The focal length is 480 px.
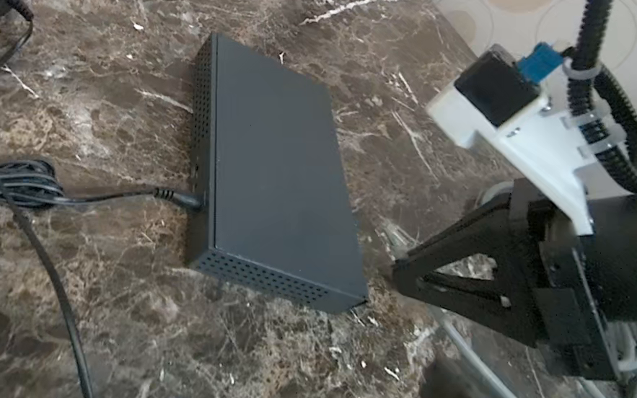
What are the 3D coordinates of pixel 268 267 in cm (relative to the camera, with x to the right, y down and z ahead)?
(-2.7, 3.1, 25.6)

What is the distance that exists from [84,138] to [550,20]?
68.4cm

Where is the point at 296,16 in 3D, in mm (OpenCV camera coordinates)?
(-22, -165, 462)

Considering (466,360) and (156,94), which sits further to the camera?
(466,360)

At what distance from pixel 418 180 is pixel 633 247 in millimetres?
184

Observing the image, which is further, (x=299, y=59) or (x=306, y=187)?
(x=299, y=59)

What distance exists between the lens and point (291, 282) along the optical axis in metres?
0.270

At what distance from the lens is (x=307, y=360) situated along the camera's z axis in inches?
11.01

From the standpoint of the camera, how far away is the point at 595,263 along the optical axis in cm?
28.7

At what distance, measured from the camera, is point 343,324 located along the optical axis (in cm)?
31.0

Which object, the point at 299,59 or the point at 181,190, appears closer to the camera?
the point at 181,190

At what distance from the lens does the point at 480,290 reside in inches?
13.07

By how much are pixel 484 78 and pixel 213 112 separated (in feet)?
0.478

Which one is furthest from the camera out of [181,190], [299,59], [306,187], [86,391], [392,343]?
[299,59]

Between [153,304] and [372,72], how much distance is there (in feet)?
1.134

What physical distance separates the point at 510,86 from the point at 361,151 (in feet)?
0.502

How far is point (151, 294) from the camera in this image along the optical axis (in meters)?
0.231

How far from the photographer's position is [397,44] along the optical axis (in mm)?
577

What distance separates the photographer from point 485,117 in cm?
28.5

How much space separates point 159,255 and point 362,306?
137 mm

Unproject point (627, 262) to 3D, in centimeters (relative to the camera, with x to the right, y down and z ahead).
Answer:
(13.7, 2.4, 28.2)

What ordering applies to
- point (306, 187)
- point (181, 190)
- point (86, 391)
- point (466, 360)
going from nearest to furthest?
point (86, 391) < point (181, 190) < point (306, 187) < point (466, 360)

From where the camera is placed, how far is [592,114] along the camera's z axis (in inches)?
11.09
